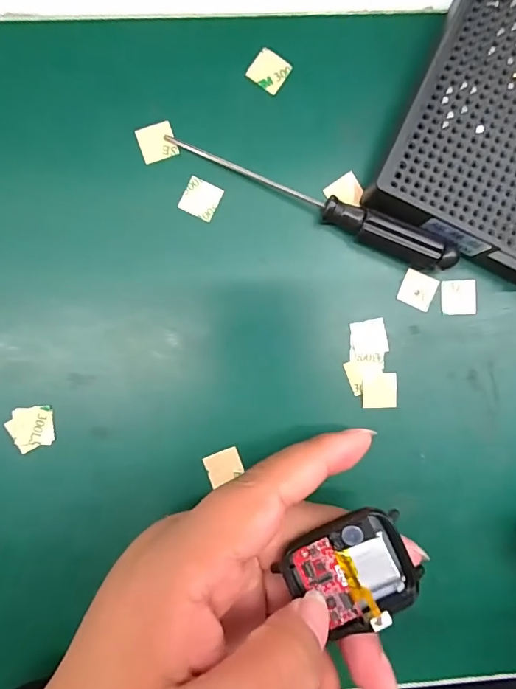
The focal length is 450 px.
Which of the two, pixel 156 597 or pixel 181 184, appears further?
pixel 181 184

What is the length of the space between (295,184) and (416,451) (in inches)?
5.11

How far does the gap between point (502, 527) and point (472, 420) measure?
0.049m

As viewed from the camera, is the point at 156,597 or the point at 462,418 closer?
the point at 156,597

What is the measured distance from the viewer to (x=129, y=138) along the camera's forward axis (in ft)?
0.633

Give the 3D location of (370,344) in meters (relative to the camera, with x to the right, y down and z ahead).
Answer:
(0.050, 0.000, 0.198)

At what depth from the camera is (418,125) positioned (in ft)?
0.612

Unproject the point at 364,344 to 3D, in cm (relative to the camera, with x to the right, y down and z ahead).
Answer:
(4.7, 0.0, 19.7)

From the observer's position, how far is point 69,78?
194mm

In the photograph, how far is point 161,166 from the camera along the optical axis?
7.65 inches

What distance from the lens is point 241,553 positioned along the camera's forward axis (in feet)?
0.453

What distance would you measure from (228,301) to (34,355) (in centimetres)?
8.6

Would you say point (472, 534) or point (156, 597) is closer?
point (156, 597)

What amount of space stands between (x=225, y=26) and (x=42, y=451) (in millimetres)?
200

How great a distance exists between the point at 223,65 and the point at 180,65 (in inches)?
0.74

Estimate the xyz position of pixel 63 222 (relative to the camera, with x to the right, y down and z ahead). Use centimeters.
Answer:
(-8.5, -5.3, 19.4)

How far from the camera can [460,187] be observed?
0.187 metres

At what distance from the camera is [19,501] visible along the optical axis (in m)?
0.192

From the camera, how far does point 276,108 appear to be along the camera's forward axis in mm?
197

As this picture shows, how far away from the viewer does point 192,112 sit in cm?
19.5
